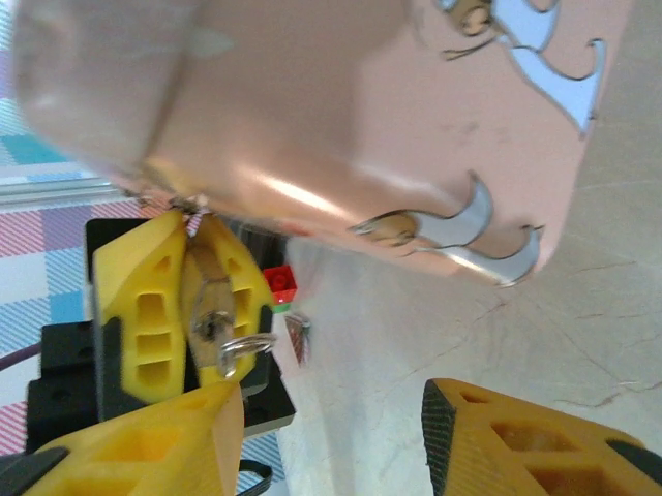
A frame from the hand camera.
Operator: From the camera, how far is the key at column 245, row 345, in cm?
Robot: roughly 14.2 cm
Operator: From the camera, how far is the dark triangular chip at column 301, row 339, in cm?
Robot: roughly 46.1 cm
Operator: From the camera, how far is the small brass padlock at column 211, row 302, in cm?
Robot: roughly 11.4 cm
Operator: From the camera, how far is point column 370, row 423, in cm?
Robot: roughly 34.1 cm
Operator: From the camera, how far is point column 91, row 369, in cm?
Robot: roughly 16.4 cm
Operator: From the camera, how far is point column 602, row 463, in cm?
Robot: roughly 5.8 cm
